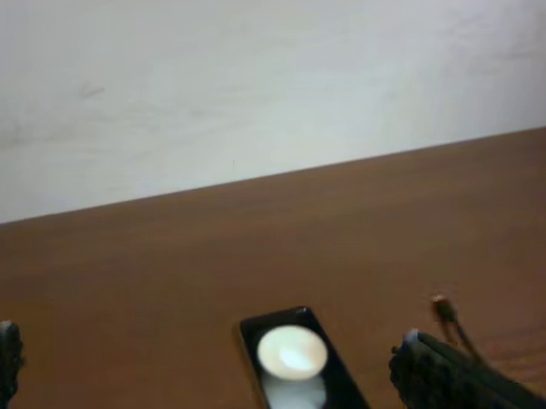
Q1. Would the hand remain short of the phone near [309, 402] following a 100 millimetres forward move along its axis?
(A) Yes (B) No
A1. A

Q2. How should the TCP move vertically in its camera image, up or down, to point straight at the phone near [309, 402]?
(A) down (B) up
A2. A

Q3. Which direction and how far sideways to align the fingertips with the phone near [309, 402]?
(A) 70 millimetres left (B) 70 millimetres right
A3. B

